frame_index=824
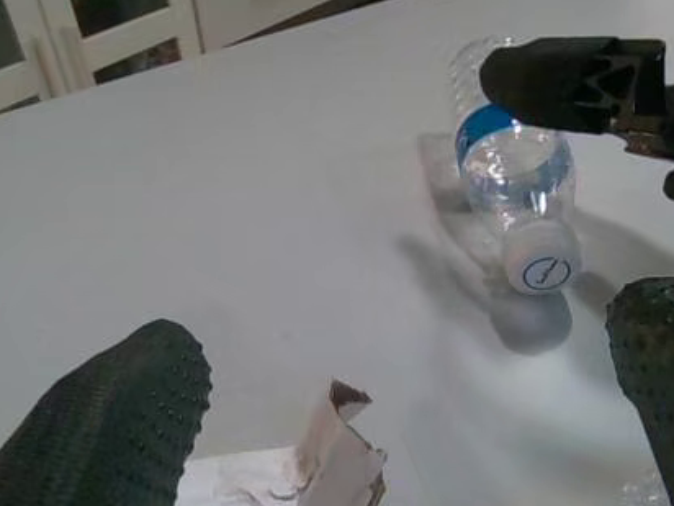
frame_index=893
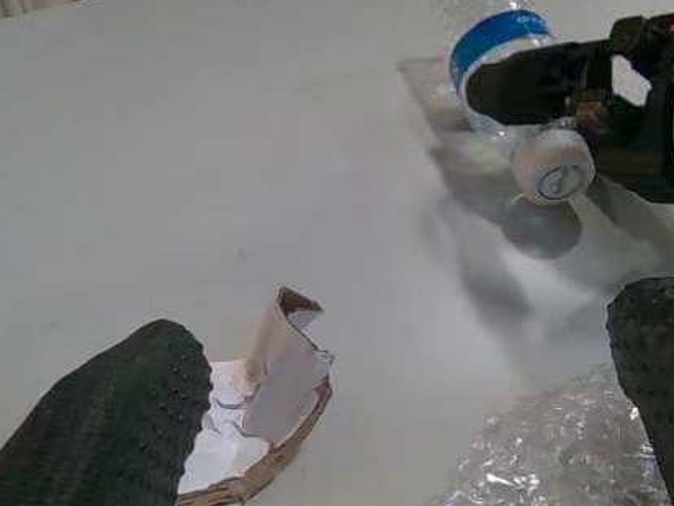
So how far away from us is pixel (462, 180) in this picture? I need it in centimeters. 31.0
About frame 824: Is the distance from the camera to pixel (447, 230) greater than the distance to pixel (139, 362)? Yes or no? Yes
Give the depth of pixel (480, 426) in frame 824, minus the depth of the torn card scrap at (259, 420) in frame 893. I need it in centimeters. 3.9
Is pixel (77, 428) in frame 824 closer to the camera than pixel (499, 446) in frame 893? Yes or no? Yes
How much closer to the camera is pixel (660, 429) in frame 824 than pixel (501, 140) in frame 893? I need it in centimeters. 22.3
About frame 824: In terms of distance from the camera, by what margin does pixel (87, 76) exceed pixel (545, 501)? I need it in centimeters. 100.4
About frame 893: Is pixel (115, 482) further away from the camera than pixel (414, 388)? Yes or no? No
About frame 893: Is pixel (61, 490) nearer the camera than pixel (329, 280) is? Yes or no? Yes
